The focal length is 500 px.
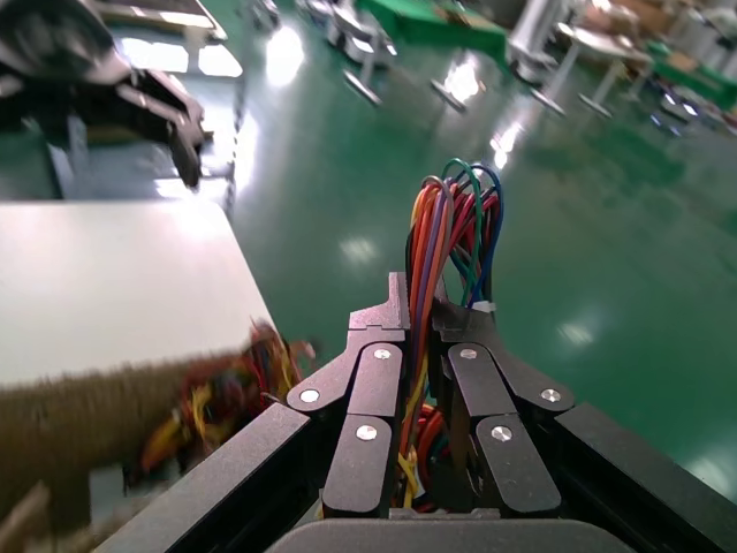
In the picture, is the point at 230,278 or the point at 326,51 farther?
the point at 326,51

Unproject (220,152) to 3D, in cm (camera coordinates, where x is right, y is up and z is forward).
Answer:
(-54.9, 46.1, 188.9)

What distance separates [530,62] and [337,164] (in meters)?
3.19

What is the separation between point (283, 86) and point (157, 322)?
2816 mm

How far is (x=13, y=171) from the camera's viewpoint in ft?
6.68

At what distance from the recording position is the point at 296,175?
255.0 cm

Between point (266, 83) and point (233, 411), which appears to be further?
point (266, 83)

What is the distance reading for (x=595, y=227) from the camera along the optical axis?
2.92m

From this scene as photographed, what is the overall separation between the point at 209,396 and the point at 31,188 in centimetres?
197.5

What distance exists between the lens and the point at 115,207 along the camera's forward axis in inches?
41.61

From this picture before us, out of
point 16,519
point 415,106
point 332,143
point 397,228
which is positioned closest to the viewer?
point 16,519

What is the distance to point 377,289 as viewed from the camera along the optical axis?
6.792ft

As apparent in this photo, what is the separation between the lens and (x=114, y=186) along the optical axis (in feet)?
5.18

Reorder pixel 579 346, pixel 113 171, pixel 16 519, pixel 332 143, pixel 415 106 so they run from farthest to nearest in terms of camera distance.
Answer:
pixel 415 106 → pixel 332 143 → pixel 579 346 → pixel 113 171 → pixel 16 519

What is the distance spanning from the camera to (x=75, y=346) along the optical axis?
2.591 feet

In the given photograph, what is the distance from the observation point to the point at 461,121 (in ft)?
12.23

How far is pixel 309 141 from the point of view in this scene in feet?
9.40

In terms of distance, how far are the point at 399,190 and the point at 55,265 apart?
2.01m

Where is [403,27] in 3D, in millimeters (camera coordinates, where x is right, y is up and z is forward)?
(214, 1507, 3034)

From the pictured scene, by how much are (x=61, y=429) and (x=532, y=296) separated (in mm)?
2024

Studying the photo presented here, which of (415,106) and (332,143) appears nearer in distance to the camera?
(332,143)

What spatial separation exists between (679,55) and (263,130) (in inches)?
173.02

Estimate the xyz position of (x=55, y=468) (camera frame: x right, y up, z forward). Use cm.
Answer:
(-29.3, -18.0, 47.3)
